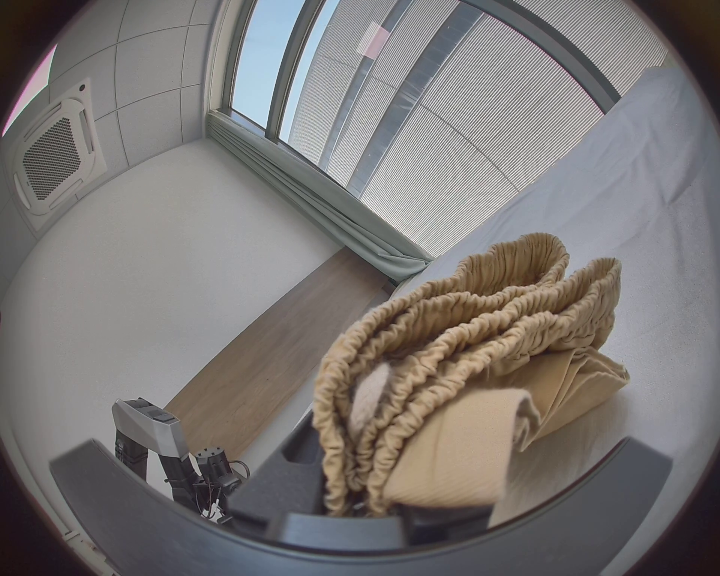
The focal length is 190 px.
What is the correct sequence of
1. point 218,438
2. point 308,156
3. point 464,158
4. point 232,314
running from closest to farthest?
point 218,438, point 464,158, point 232,314, point 308,156

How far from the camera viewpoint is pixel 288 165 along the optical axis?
3.833 ft

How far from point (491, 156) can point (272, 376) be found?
1.468 meters

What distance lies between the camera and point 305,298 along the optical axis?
1081 mm

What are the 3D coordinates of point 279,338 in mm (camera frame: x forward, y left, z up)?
(923, 401, -247)

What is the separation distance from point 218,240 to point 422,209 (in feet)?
4.159

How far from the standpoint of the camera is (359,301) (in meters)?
1.207

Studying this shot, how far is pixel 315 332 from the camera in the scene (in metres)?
1.008

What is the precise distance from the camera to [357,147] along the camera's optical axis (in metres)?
1.030

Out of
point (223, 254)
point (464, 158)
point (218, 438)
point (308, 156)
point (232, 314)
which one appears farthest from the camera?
point (308, 156)

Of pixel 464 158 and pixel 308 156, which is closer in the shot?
pixel 464 158

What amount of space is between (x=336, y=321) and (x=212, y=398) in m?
0.737

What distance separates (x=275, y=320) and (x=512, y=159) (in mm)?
1410

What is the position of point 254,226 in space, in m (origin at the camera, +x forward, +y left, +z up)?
(1.212, 0.721, 0.432)

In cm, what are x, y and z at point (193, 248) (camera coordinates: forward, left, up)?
(96.5, 102.5, 24.8)

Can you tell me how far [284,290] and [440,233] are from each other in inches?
38.13

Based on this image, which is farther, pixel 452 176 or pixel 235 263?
pixel 235 263

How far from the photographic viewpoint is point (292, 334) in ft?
3.139

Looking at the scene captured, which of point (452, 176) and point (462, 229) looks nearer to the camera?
point (452, 176)

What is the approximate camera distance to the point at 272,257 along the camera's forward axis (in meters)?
1.164

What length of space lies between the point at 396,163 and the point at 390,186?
0.138 metres

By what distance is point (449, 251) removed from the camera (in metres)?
0.936

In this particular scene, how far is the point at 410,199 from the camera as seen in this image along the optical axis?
3.427ft
